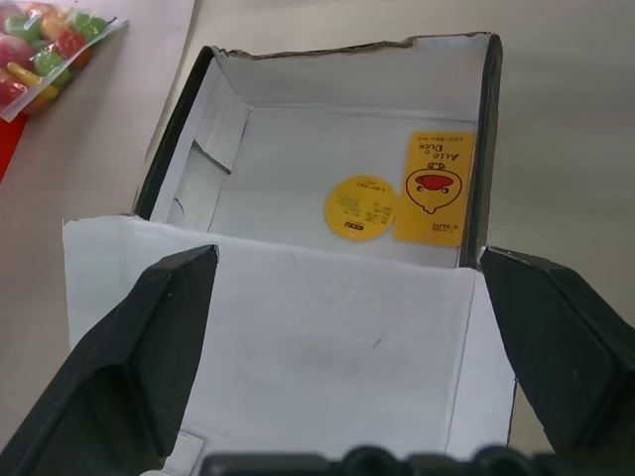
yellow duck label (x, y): <434, 189>
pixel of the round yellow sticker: <362, 207>
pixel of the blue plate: No blue plate visible
